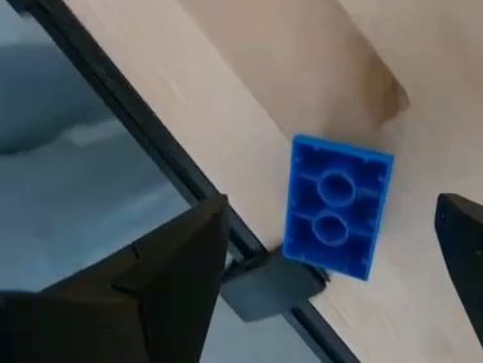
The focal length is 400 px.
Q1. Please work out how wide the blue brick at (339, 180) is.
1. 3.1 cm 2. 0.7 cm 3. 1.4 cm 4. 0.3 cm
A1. 1.

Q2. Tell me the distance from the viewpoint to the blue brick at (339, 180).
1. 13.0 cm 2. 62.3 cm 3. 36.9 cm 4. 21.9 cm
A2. 1.

